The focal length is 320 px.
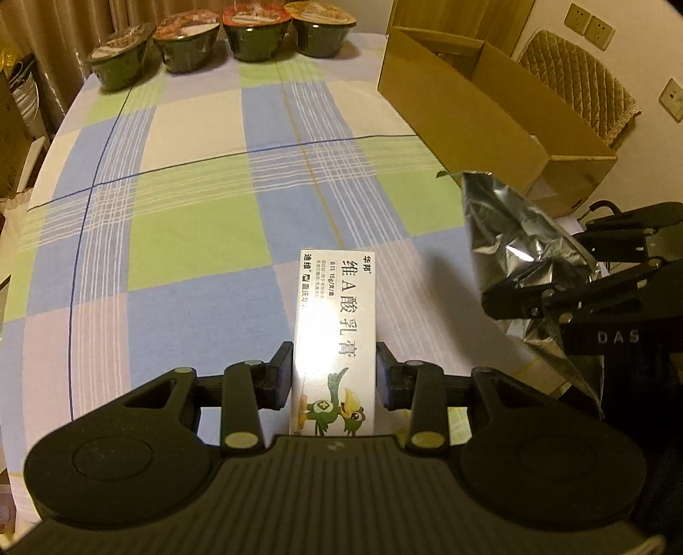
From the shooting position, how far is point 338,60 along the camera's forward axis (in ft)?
1.741

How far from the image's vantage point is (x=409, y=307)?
0.953ft

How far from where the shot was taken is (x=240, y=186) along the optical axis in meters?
0.338

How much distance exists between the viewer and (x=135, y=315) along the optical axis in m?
0.248

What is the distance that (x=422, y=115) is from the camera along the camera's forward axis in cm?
39.9

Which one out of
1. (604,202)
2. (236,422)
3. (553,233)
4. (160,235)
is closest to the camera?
(236,422)

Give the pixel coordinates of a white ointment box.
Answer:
(337, 324)

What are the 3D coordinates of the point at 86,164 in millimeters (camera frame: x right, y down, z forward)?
(-355, -155, 330)

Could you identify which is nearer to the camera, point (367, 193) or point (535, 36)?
point (367, 193)

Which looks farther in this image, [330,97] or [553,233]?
[330,97]

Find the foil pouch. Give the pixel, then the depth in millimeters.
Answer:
(512, 238), 170 millimeters

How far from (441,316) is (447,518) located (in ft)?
0.863

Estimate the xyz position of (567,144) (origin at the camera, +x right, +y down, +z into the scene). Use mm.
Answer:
(359, -202, 370)

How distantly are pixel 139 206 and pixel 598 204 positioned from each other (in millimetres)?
879

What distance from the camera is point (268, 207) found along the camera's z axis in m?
0.328

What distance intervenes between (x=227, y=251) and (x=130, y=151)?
0.780ft

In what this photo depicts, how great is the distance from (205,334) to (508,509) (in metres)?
0.257

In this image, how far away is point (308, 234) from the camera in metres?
0.317

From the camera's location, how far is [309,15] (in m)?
0.463
